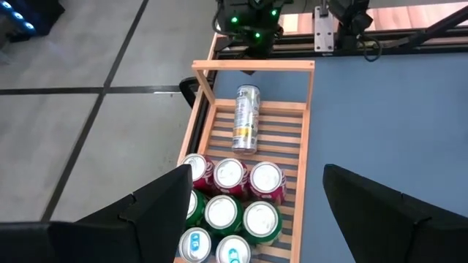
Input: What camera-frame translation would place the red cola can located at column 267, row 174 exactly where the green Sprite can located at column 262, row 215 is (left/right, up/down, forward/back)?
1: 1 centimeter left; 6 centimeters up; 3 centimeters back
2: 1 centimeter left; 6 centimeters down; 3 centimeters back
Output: 2
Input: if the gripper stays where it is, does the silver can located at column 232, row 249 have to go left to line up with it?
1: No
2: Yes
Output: 1
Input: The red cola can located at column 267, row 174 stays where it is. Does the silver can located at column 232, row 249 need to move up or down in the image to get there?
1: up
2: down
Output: 1
